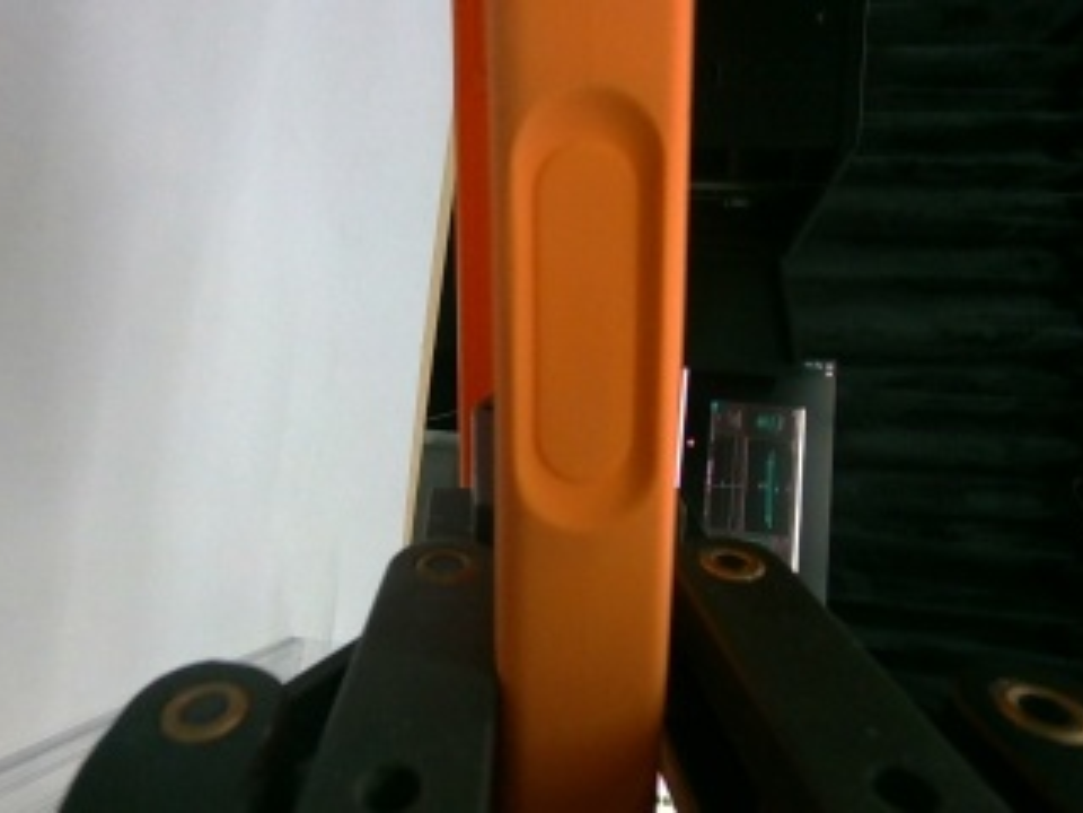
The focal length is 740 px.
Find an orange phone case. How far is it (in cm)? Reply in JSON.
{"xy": [590, 59], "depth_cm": 4.6}
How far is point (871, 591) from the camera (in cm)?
192.4
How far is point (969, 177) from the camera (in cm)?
202.4
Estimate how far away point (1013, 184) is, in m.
2.007
